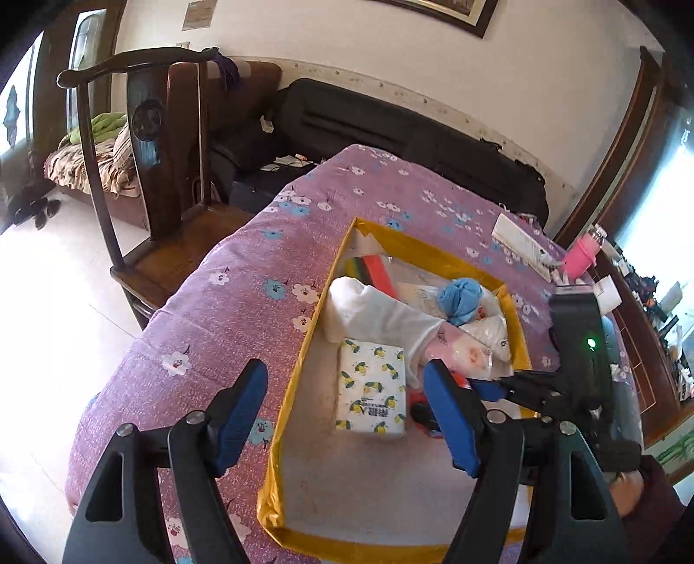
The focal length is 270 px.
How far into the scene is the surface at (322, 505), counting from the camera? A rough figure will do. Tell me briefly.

137 mm, roughly.

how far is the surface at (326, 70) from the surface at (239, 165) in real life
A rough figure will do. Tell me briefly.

Around 965 mm.

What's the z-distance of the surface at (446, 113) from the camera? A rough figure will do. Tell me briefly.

It's 1344 mm away.

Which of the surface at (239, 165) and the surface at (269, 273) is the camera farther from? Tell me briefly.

The surface at (239, 165), it's more distant.

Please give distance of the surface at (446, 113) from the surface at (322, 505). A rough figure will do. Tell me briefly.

Estimated: 1886 mm.

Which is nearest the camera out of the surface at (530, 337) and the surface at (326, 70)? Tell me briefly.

The surface at (530, 337), I think.

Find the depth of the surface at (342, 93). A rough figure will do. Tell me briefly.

Depth: 1270 mm.

